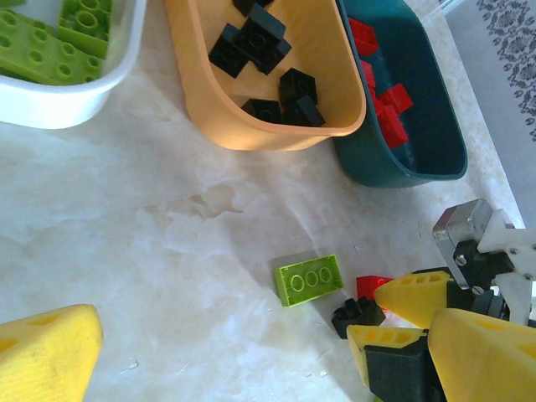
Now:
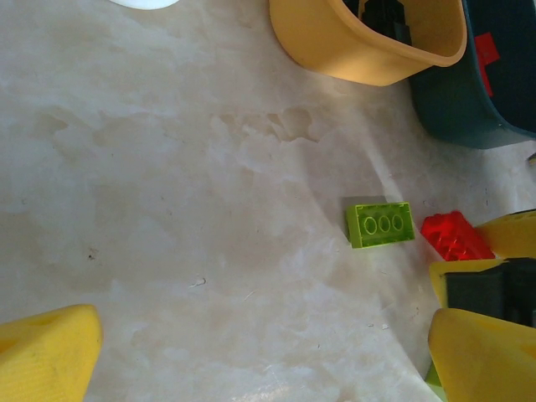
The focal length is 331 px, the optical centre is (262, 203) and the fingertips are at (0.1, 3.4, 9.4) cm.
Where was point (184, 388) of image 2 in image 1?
out of view
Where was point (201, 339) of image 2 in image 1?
out of view
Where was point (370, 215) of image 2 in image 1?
[297, 273]
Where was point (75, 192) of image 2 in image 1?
[6, 305]
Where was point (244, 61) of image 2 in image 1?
[165, 152]
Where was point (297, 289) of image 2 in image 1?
[231, 354]
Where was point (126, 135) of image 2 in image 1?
[54, 243]
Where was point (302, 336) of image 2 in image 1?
[239, 398]
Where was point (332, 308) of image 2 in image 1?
[268, 366]
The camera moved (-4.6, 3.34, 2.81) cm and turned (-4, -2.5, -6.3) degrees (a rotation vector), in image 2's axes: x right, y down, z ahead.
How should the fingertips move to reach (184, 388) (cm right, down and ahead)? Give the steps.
In image 1: out of view, so can't triangulate
Depth ≈ 16.9 cm
Right of the camera = (x − centre x) × depth / focal length = (184 − 262) × 16.9 / 331 = -4.0 cm
Down from the camera = (y − centre y) × depth / focal length = (388 − 203) × 16.9 / 331 = 9.4 cm
Offset = (right, down, depth) − fingertips = (-4.0, 9.4, 16.9) − (0.1, 3.4, 9.4) = (-4.1, 6.0, 7.5) cm
Between the fingers? no
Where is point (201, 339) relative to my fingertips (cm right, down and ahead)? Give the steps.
In image 1: out of view, so can't triangulate
Depth ≈ 17.8 cm
Right of the camera = (x − centre x) × depth / focal length = (201 − 262) × 17.8 / 331 = -3.3 cm
Down from the camera = (y − centre y) × depth / focal length = (339 − 203) × 17.8 / 331 = 7.3 cm
Offset = (right, down, depth) − fingertips = (-3.3, 7.3, 17.8) − (0.1, 3.4, 9.4) = (-3.4, 3.9, 8.4) cm
Between the fingers? no
